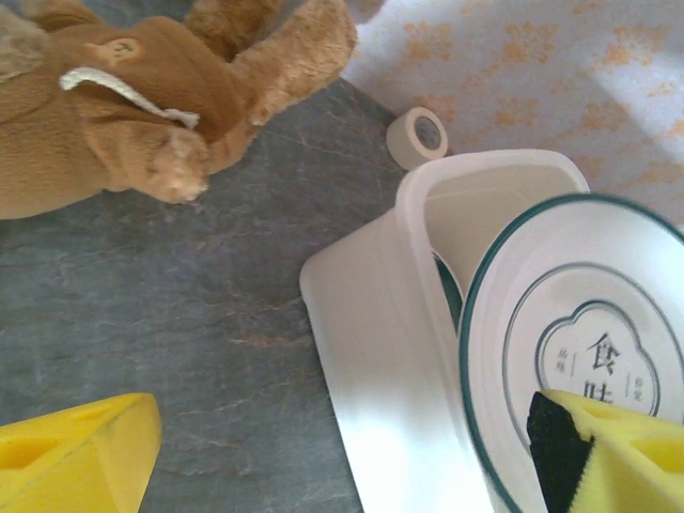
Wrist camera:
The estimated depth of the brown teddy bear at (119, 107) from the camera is 24.3 centimetres.
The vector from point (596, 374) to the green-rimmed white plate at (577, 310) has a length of 3.4 centimetres.
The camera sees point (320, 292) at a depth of 36.0 centimetres.
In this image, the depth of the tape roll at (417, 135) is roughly 48.1 centimetres.
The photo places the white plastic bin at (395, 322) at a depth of 27.6 centimetres.
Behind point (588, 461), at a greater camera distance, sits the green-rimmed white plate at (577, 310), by 13.9 centimetres.
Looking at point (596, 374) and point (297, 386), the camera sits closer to point (596, 374).
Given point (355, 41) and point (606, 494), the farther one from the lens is point (355, 41).
